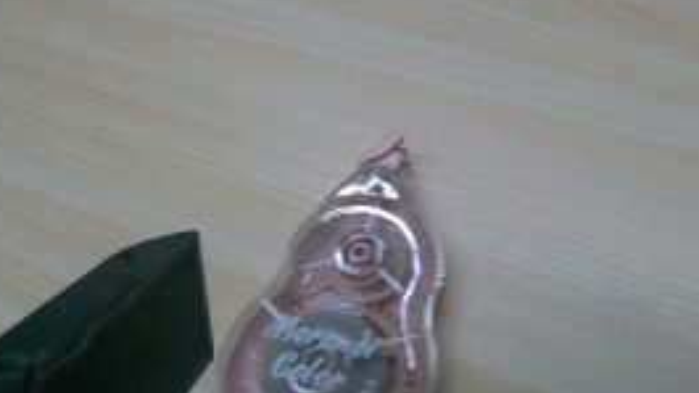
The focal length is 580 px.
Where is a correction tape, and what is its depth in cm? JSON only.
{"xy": [328, 354], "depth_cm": 12.9}
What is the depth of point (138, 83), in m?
0.204
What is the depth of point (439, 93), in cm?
18.7
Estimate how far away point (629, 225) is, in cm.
15.7
